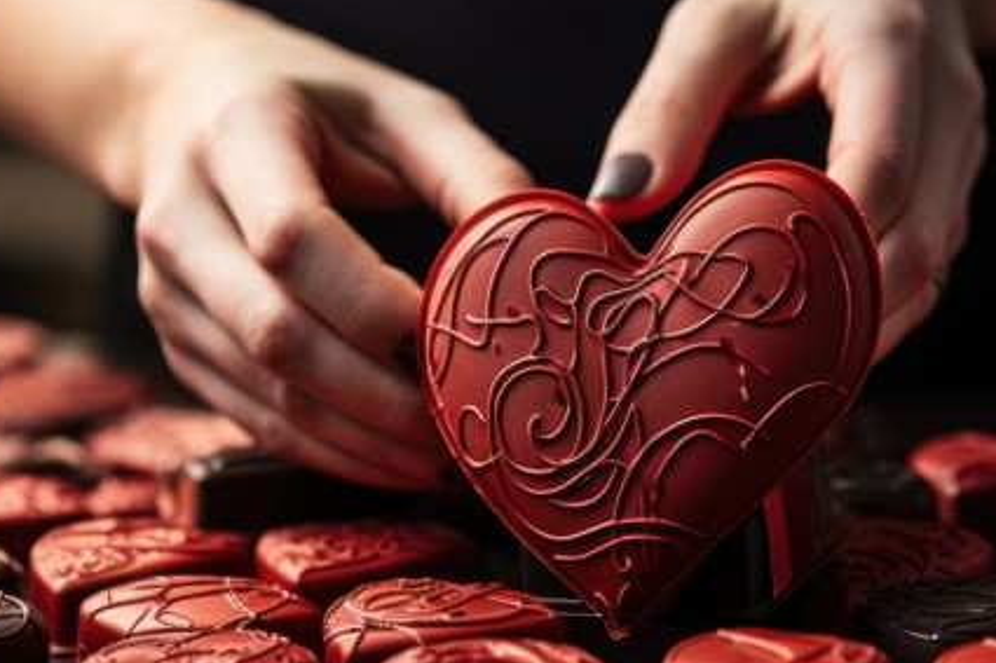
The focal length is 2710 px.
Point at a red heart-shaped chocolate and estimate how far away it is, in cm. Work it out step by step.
Location: (645, 368)
Endpoints: (467, 472), (870, 237)
Span in the image = sqrt((870 - 467)^2 + (472 - 237)^2) = 467 px
True span: about 10.2 cm
Depth = focal length * true span / span in the image = 2710 * 10.2 / 467 = 59.2 cm
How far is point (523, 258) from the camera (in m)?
0.601
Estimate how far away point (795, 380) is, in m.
0.584
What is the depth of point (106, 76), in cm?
73.6
